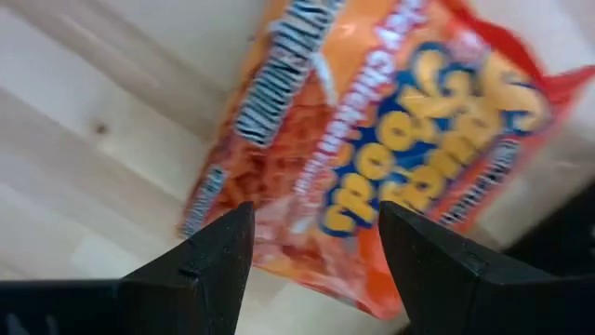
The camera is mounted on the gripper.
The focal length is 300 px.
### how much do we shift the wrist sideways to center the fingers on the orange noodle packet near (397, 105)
0.023 m right

